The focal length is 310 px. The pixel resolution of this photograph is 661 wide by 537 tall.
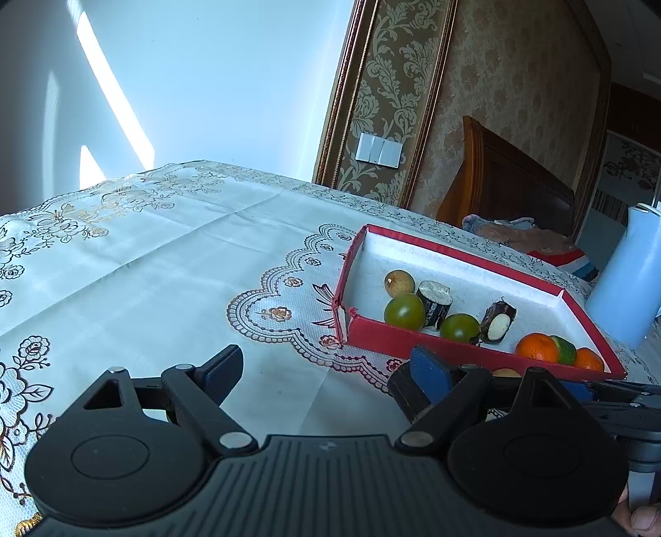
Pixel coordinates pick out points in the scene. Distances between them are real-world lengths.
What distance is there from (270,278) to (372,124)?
0.802m

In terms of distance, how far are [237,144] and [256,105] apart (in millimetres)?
127

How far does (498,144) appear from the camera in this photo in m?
1.199

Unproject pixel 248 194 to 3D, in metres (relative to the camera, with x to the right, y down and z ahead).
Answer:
(-0.132, -0.135, 0.500)

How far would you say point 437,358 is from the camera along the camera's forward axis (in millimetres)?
119

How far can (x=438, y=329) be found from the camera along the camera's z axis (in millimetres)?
258

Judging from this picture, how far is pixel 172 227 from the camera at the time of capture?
33.2 cm

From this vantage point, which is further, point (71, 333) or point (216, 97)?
point (216, 97)

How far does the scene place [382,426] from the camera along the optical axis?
0.165m

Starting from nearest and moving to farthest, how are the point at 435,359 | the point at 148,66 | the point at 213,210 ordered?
1. the point at 435,359
2. the point at 213,210
3. the point at 148,66

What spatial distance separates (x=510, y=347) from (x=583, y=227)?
369.8 centimetres

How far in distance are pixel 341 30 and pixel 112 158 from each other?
2.465 feet

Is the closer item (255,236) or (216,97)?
(255,236)

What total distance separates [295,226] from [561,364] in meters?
0.351

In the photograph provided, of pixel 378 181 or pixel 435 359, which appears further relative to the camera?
pixel 378 181

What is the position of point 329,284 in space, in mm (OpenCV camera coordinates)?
(2, 10, 299)

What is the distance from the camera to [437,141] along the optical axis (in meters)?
1.105

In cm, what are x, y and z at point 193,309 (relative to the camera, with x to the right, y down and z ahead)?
(-10.2, 2.6, 22.0)

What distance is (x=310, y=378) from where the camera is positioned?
0.617 ft

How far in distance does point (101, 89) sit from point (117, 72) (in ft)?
0.210

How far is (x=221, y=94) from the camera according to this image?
2.352 feet

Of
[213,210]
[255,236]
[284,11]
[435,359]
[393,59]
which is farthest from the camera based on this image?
[393,59]

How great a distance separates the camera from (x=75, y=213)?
31.1 cm
